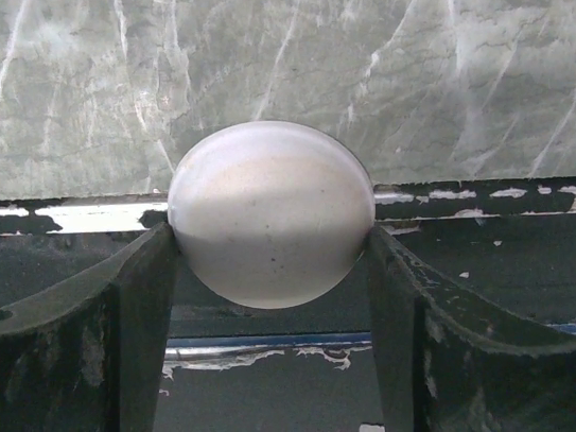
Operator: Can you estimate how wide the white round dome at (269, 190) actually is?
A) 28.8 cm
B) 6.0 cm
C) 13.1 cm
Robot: B
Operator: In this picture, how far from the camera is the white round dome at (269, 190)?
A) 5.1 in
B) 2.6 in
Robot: A
